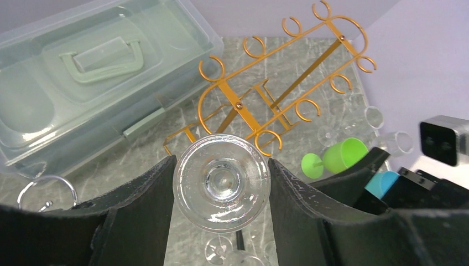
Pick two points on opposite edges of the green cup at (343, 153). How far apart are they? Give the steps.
True size: about 10.3 cm
Edges: (325, 166), (362, 142)
Apparent size = sqrt((362 - 325)^2 + (166 - 142)^2) = 44 px
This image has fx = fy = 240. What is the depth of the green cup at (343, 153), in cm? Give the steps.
Distance from the camera = focal length * true size / apparent size = 240 * 10.3 / 44 = 56.2 cm
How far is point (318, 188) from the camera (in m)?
0.269
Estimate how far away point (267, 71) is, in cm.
73.9
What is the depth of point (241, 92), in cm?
68.9
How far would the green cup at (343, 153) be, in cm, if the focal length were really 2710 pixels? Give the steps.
Distance from the camera = focal length * true size / apparent size = 2710 * 10.3 / 44 = 634.4 cm
